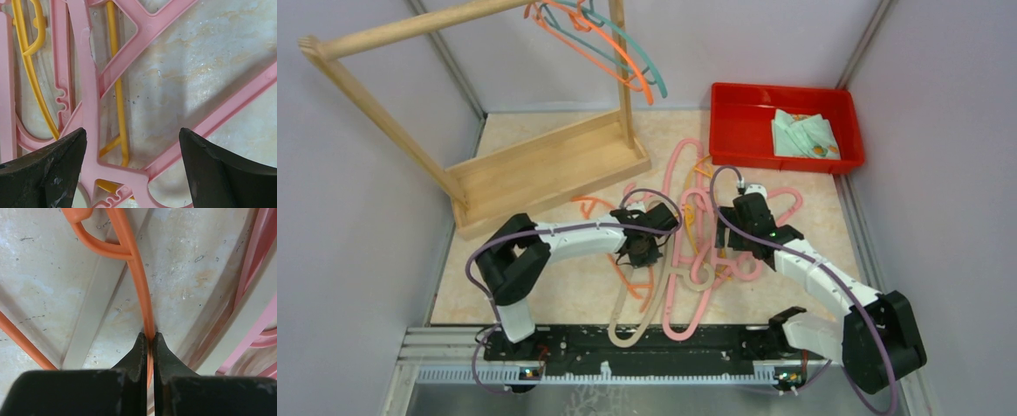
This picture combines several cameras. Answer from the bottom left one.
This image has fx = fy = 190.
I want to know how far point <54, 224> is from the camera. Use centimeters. 10.5 centimeters
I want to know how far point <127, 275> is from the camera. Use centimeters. 12.4 centimeters
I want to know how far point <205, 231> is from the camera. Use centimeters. 11.3 centimeters
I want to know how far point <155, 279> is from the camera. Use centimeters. 12.7 centimeters
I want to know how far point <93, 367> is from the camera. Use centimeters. 16.5 centimeters
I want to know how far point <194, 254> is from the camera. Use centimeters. 12.0 centimeters
